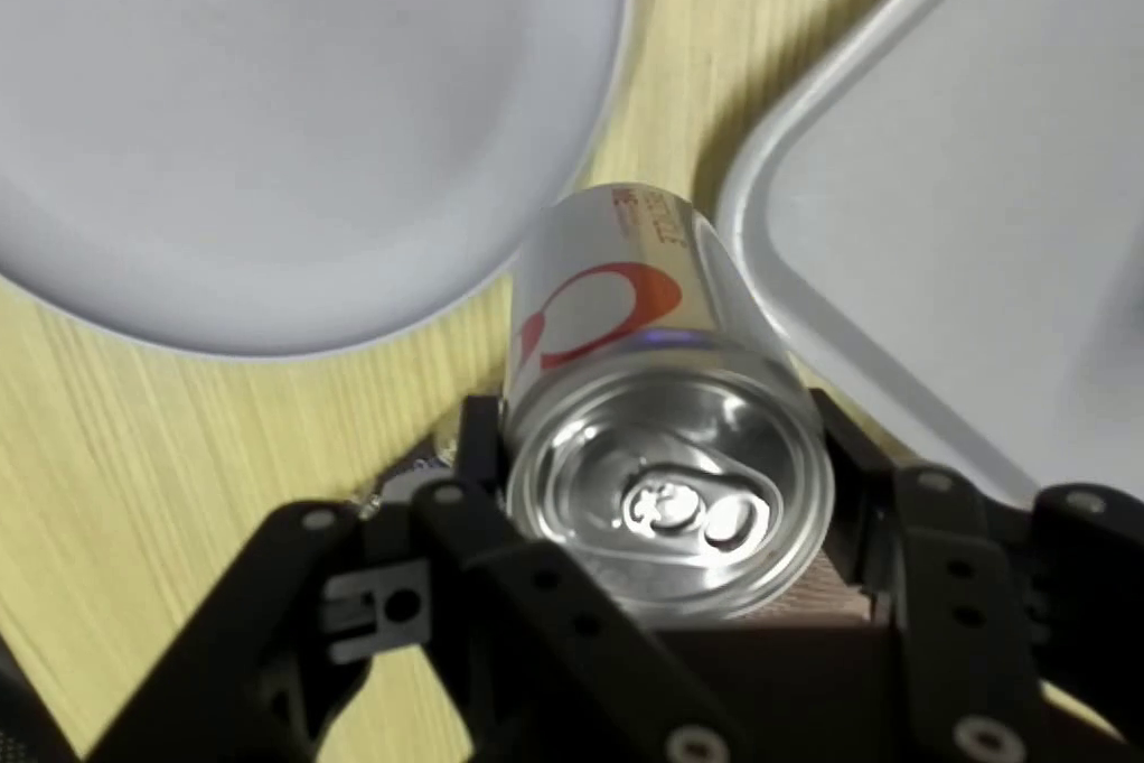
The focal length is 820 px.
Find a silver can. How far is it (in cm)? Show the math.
Position in the image: (672, 478)
Opposite edges: (507, 404), (812, 404)
Size in the image = 812 - 507 = 305 px
Actual size ≈ 5.2 cm
Depth = focal length × actual size / size in the image = 820 × 5.2 / 305 = 14.0 cm
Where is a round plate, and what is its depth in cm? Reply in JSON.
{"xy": [249, 148], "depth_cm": 28.6}
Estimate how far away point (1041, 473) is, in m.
0.356
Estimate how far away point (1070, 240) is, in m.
0.297
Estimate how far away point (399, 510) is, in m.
0.122
